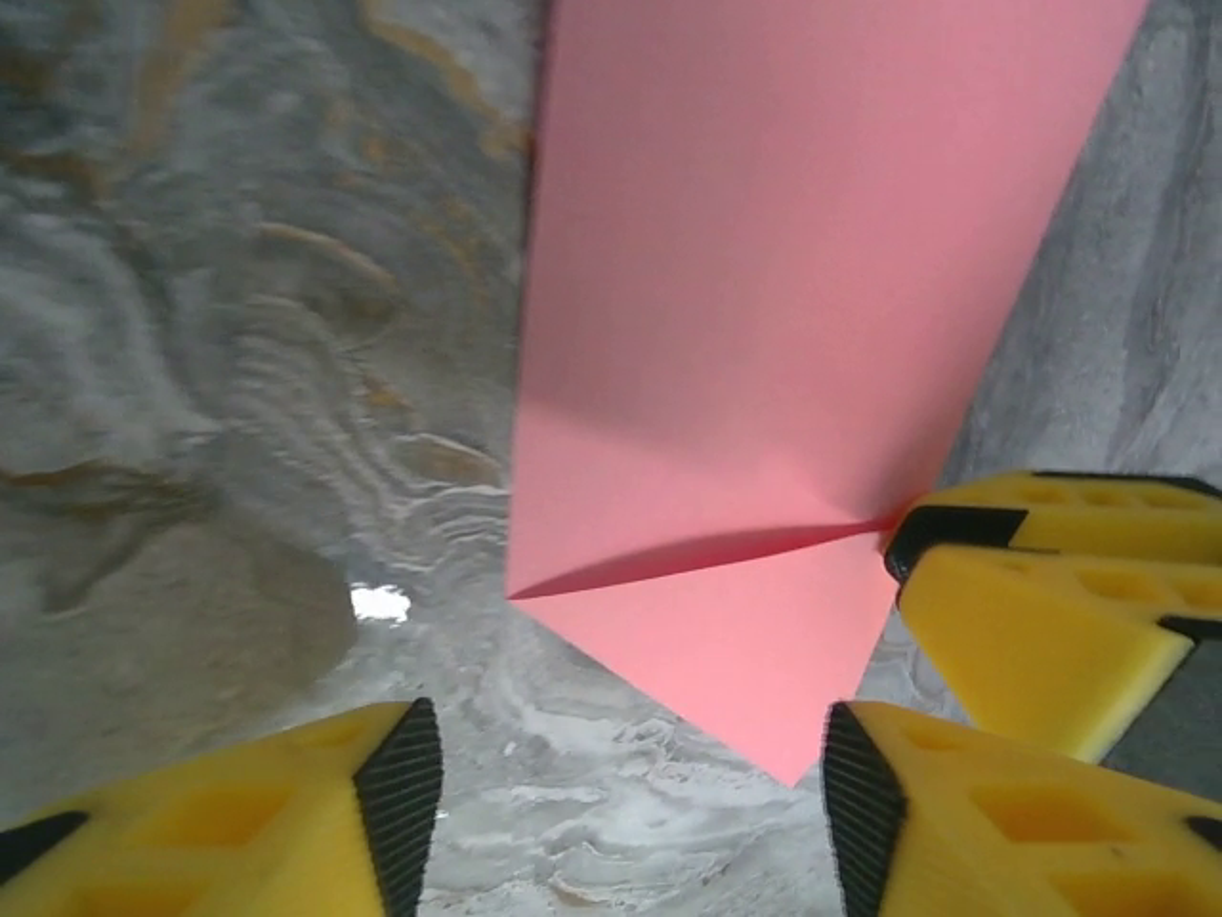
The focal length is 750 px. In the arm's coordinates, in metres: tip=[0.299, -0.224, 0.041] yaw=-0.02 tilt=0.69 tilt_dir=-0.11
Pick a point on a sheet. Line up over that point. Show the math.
Sheet: pixel (764, 287)
Spot straight below the gripper: (506, 620)
Gap right in the picture: about 0.046 m
Gap up in the picture: about 0.043 m
Picture right, in the arm's axes = (cos(yaw), sin(yaw)) = (cos(-0.02), sin(-0.02)) = (1.000, -0.020)
Picture up, in the arm's axes = (-sin(yaw), cos(yaw)) = (0.020, 1.000)
Move = gap right * picture right + gap up * picture up = 0.046 * (1.000, -0.020) + 0.043 * (0.020, 1.000) = (0.047, 0.042) m
New position = tip + move = (0.299, -0.224) + (0.047, 0.042) = (0.346, -0.182) m
Length of the move = sqrt(0.047^2 + 0.042^2) = 0.063 m
Lined up already (within 0.02 m)? 0.063 >= 0.02, so no
